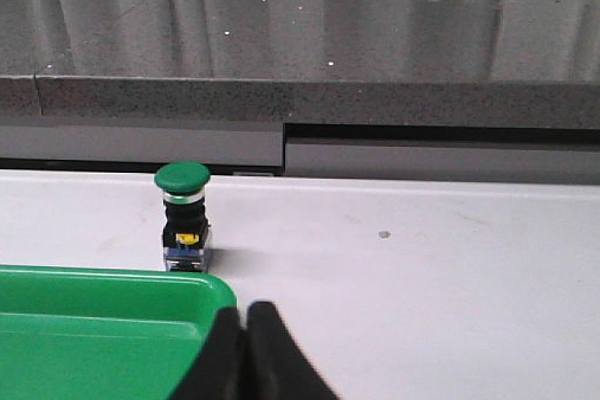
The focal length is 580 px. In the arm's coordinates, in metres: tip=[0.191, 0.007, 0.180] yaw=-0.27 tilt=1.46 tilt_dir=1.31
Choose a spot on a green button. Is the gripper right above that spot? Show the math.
Green button: at (181, 179)
Going straight down, the gripper lands: below the image
Offset right in the image ≈ -0.046 m
Offset up in the image ≈ 0.261 m
Image right, in the arm's axes = (cos(yaw), sin(yaw)) = (cos(-0.27), sin(-0.27)) = (0.964, -0.267)
Image up, in the arm's axes = (-sin(yaw), cos(yaw)) = (0.267, 0.964)
Move = offset right * image right + offset up * image up = -0.046 * (0.964, -0.267) + 0.261 * (0.267, 0.964) = (0.025, 0.264) m
New position = tip + move = (0.191, 0.007) + (0.025, 0.264) = (0.216, 0.271) m
Distance to move = sqrt(0.025^2 + 0.264^2) = 0.265 m
Lined up (within 0.02 m)? 0.265 >= 0.02, so no
